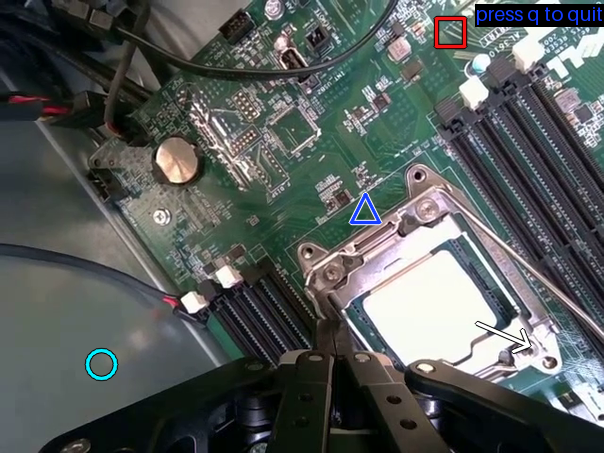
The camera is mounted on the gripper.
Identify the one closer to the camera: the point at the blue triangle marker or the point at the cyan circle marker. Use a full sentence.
When the point at the blue triangle marker and the point at the cyan circle marker are compared by distance to the camera, the closer is the point at the cyan circle marker.

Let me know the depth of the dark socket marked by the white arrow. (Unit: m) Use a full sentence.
In camera coordinates, the dark socket marked by the white arrow has a depth of 0.146 m.

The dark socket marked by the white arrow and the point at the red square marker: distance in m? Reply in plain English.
Straight-line distance, the dark socket marked by the white arrow to the point at the red square marker: 0.125 m.

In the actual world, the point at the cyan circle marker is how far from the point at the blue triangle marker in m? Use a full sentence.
Measured in 3D, the distance from the point at the cyan circle marker to the point at the blue triangle marker is 0.113 m.

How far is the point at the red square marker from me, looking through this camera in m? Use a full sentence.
The depth of the point at the red square marker is 0.138 m.

